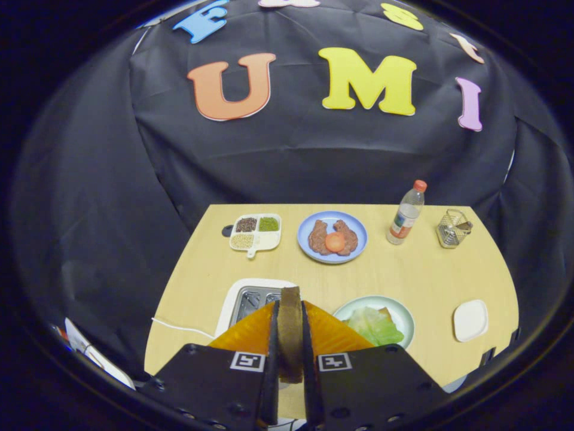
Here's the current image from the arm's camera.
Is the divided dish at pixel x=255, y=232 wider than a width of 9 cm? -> Yes
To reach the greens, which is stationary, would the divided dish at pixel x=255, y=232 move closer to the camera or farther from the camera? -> Closer
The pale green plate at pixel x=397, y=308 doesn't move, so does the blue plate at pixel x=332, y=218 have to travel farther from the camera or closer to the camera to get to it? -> Closer
